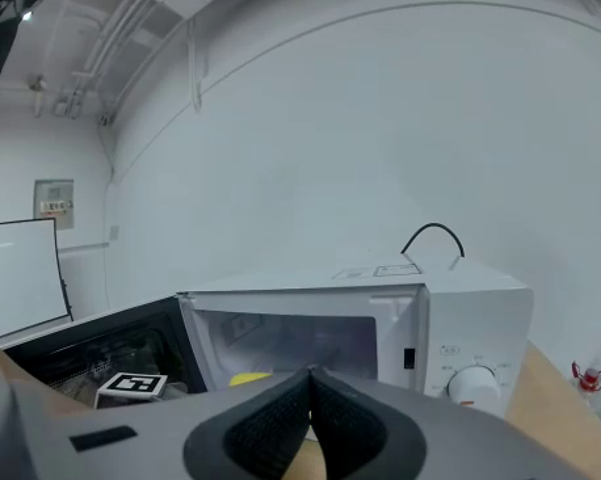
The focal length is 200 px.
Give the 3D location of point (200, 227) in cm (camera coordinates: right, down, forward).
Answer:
(-55.0, -7.8, 104.4)

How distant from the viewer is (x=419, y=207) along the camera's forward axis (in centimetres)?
59.7

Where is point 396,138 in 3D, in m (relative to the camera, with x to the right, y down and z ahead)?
(0.327, -0.364, 0.620)

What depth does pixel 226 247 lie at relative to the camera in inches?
37.82

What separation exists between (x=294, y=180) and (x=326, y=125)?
0.249 meters

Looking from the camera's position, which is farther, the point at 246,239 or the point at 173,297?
the point at 246,239

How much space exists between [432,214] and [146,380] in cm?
77.8

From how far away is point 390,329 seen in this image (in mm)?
148

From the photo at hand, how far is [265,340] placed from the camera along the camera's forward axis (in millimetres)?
435

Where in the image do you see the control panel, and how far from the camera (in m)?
(474,378), 0.086 m

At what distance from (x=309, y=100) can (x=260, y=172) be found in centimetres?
36.7

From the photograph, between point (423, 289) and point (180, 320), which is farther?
point (180, 320)

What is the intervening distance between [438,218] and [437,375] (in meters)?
0.610

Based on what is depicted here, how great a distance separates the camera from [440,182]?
56.4 cm

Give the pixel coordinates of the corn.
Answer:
(246, 378)

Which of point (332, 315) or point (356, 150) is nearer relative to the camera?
point (332, 315)

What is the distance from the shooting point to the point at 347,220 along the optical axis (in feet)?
2.314

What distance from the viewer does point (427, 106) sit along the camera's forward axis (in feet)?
1.861

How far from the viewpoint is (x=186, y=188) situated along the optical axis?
3.585 feet
